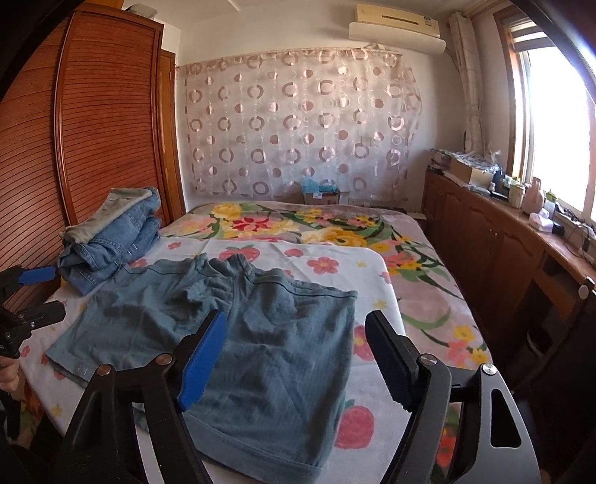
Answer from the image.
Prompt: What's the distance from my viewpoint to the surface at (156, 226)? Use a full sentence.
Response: From the viewpoint of this photo, the surface at (156, 226) is 42.8 cm away.

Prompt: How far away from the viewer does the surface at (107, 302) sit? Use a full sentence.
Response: The distance from the camera to the surface at (107, 302) is 20.5 cm.

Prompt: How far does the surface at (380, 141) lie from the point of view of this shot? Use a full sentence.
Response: In this image, the depth of the surface at (380, 141) is roughly 171.6 cm.

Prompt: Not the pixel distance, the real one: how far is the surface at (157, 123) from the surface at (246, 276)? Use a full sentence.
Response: Taking depth into account, the surface at (157, 123) and the surface at (246, 276) are 139.9 cm apart.

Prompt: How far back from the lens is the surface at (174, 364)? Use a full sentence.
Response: Measured from the camera, the surface at (174, 364) is 6.7 cm away.

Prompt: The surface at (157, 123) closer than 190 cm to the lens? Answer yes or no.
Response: Yes.

